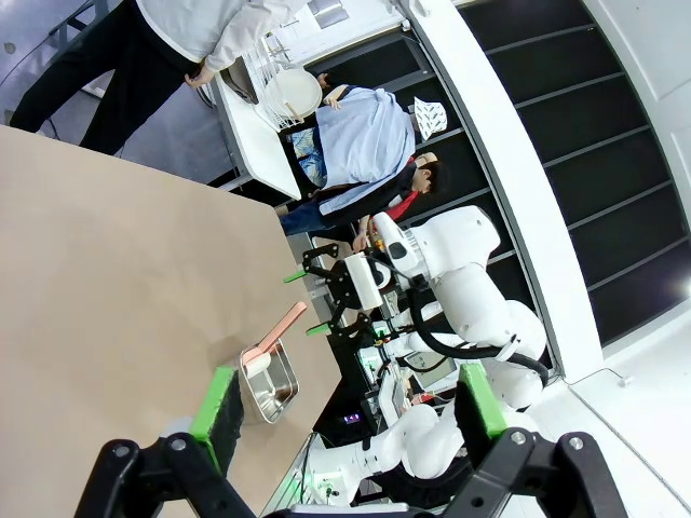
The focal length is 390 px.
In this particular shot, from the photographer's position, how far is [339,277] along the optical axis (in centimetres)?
59.3

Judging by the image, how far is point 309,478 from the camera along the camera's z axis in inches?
38.70

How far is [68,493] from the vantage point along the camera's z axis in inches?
9.78

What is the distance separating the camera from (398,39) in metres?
4.137

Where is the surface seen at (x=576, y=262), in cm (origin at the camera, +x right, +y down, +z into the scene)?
(254.4, -2.4, 380.5)

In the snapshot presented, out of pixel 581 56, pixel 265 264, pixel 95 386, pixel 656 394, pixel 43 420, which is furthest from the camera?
pixel 581 56

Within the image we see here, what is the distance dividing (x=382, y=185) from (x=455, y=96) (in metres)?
2.595

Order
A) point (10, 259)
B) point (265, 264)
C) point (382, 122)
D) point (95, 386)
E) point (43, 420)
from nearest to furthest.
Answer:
point (43, 420)
point (10, 259)
point (95, 386)
point (265, 264)
point (382, 122)

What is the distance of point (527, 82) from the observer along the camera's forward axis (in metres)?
3.818

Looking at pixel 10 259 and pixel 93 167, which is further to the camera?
pixel 93 167

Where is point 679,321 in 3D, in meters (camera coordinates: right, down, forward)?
(4.128, 0.691, 3.532)

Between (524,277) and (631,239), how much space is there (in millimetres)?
1444

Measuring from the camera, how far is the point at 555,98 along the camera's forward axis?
3.776 meters

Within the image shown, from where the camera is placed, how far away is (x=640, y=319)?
12.416 feet

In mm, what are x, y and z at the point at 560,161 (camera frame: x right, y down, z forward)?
(2406, -1152, 3809)

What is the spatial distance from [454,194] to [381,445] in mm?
3657

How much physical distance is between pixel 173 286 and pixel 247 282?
27.5 centimetres

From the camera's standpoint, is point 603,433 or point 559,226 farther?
point 559,226

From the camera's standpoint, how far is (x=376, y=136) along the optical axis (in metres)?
1.910

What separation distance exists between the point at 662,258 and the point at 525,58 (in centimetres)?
292.8

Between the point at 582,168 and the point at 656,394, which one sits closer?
the point at 656,394

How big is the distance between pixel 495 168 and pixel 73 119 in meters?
3.810

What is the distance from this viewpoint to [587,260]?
3854 mm
